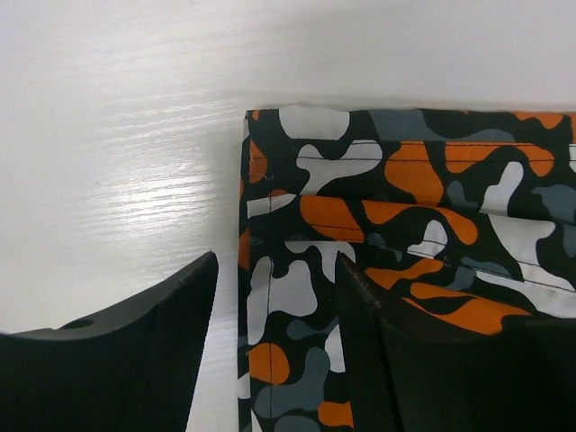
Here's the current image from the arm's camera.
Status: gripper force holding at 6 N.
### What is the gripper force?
The gripper force is 6 N.

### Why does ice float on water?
Ice floats because it is less dense than liquid water.

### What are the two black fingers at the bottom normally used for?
Gripping and picking up objects.

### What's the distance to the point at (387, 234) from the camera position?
I'd estimate 15.5 centimeters.

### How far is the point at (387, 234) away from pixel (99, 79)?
Straight line: 14.3 centimeters.

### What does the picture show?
Two black gripper fingers are over a folded piece of camouflage-patterned cloth on a pale surface.

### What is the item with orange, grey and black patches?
A piece of folded fabric.

